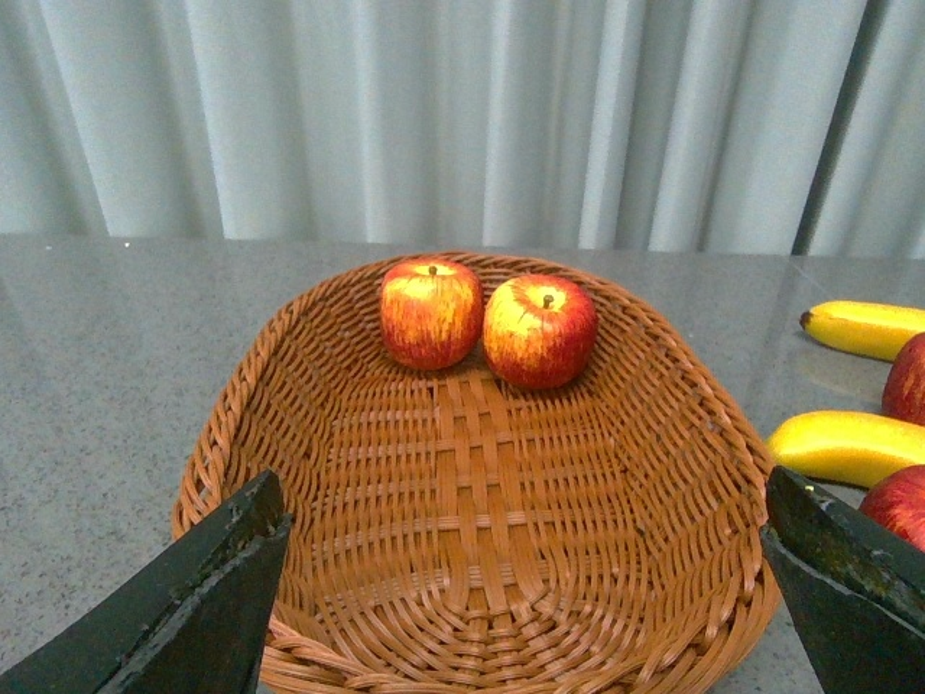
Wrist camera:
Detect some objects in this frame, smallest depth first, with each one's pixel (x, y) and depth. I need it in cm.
red apple: [896, 502], 23.5 cm
brown wicker basket: [457, 529], 27.5 cm
yellow banana: [859, 448], 30.8 cm
red apple: [539, 331], 33.1 cm
red apple: [904, 392], 34.4 cm
red apple: [431, 310], 35.1 cm
yellow banana: [865, 328], 43.3 cm

